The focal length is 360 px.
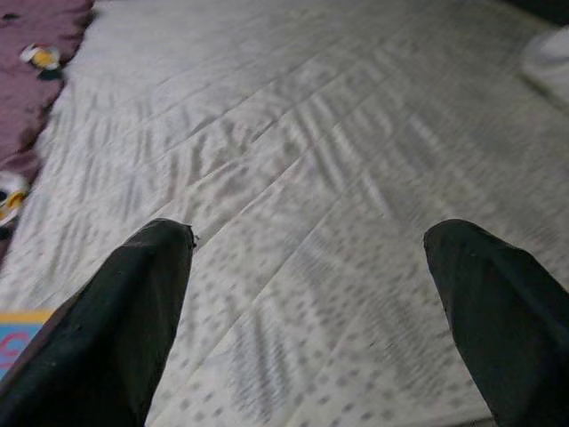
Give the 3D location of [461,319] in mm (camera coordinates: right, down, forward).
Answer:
(43, 26, 86)

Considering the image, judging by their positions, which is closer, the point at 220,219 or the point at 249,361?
the point at 249,361

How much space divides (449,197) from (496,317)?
47.8cm

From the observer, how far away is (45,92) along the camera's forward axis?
0.717 metres

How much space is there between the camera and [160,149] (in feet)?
1.942

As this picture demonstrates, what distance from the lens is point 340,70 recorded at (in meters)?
0.797

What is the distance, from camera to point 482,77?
2.536ft

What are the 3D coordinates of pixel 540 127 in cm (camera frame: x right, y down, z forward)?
(45.6, -14.6, 63.9)

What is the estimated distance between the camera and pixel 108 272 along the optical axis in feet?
0.226

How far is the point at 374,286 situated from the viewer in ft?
1.340

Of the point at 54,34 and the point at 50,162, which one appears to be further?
the point at 54,34

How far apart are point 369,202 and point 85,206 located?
393 millimetres

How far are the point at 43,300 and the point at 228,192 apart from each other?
25.4cm

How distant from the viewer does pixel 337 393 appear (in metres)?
0.331

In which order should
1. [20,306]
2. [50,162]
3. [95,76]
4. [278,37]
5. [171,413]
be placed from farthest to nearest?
[278,37], [95,76], [50,162], [20,306], [171,413]

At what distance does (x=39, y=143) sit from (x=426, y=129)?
26.11 inches

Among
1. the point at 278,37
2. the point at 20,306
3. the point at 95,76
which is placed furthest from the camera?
the point at 278,37

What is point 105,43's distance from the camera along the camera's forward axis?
0.910 meters

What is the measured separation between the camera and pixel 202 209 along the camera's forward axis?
0.496 metres

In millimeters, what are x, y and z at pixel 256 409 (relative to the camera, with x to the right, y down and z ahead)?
(-24, 177, 322)

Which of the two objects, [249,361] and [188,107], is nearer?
[249,361]

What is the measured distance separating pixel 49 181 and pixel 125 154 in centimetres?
11.5

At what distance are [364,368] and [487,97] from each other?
0.619 metres
